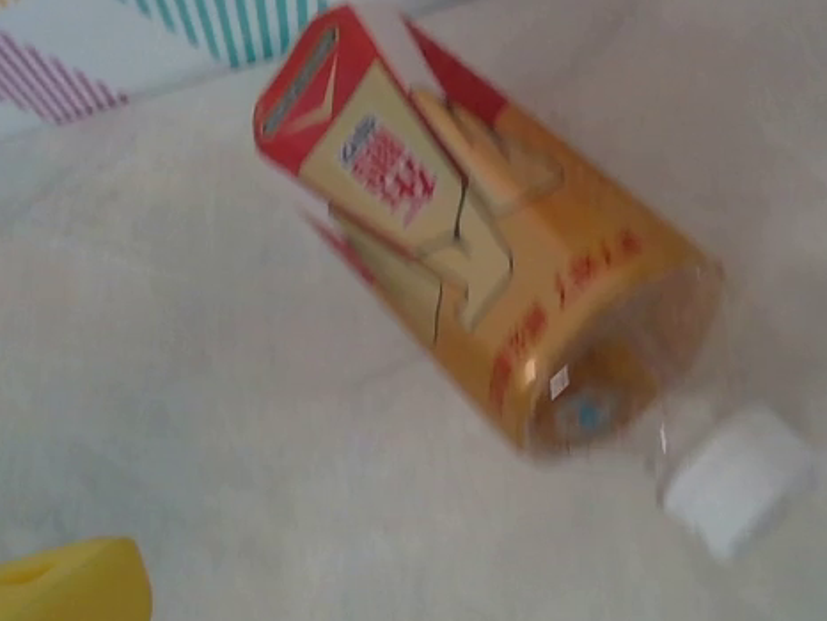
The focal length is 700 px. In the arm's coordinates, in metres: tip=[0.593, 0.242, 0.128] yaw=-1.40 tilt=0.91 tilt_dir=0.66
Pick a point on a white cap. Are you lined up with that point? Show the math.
White cap: pixel (751, 463)
Spot straight below the gripper: (705, 548)
Gap right in the image ~ 0.021 m
Gap up in the image ~ 0.017 m
Image right, in the arm's axes = (cos(yaw), sin(yaw)) = (cos(-1.40), sin(-1.40)) = (0.170, -0.985)
Image up, in the arm's axes = (-sin(yaw), cos(yaw)) = (0.985, 0.170)
Move = gap right * image right + gap up * image up = 0.021 * (0.170, -0.985) + 0.017 * (0.985, 0.170) = (0.020, -0.018) m
Target = tip + move = (0.593, 0.242) + (0.020, -0.018) = (0.613, 0.224) m
Length of the move = sqrt(0.020**2 + (-0.018)**2) = 0.027 m
Lined up (within 0.02 m)? 0.027 >= 0.02, so no
